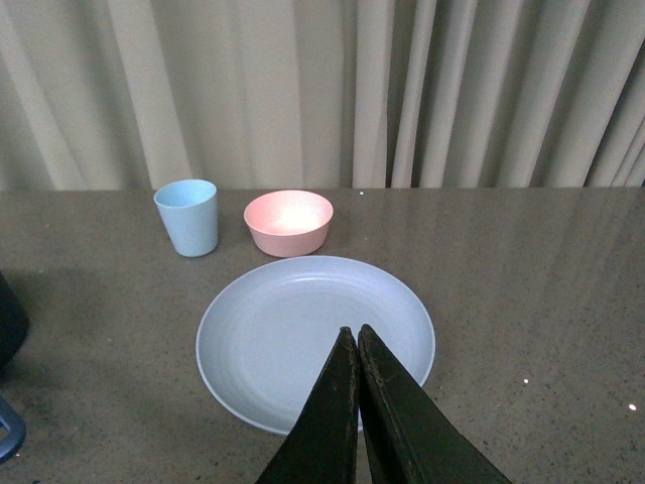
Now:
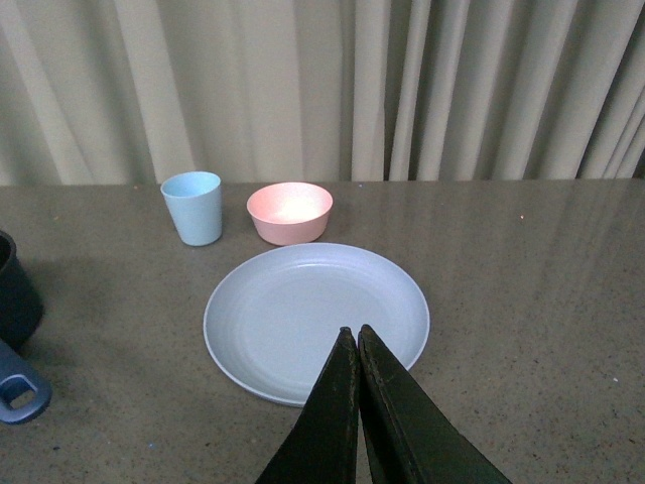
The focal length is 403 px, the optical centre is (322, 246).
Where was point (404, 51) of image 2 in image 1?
[408, 55]
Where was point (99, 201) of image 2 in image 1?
[92, 207]
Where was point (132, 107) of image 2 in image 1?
[126, 111]
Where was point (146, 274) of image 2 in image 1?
[138, 287]
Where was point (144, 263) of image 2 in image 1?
[136, 275]
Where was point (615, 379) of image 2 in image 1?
[632, 407]
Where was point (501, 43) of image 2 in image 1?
[508, 47]
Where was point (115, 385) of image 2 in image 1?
[101, 410]
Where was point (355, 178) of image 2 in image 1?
[356, 186]
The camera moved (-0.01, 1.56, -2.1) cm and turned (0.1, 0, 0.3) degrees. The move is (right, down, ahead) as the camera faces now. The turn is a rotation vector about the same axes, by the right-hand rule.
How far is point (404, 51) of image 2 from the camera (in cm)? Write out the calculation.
Same point in image 1: (408, 55)
Lens distortion: small
Without the rotation = (408, 55) rotated by (-0.1, 0, -0.3) degrees = (407, 55)
Shift in y = 55 - 51 = 4 px, too small to triangulate
Depth: about 60.7 cm
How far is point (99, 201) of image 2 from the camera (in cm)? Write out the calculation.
Same point in image 1: (92, 207)
Lens distortion: small
Without the rotation = (92, 207) rotated by (-0.1, 0, -0.3) degrees = (92, 209)
Shift in y = 209 - 201 = 8 px, too small to triangulate
Depth: about 66.7 cm
